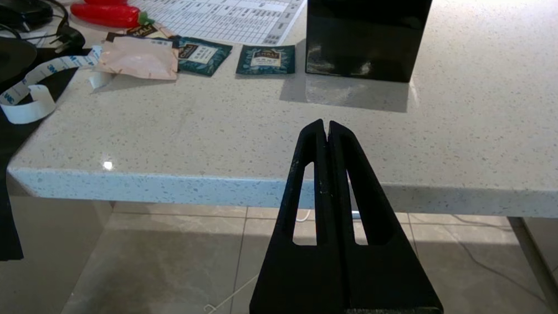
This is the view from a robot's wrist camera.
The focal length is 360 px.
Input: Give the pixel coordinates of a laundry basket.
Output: Not in view.
Input: the depth at the spot at column 19, row 66? Round it.
Output: 0.45 m.
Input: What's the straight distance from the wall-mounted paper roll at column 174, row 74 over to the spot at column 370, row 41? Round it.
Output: Not visible.
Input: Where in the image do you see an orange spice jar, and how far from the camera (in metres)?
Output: Not found.
Input: Can the camera see the speckled white stone bench right now?
Output: Yep.
Input: what is distance of the pale pink pouch to the camera
Round it.
Output: 0.46 m.
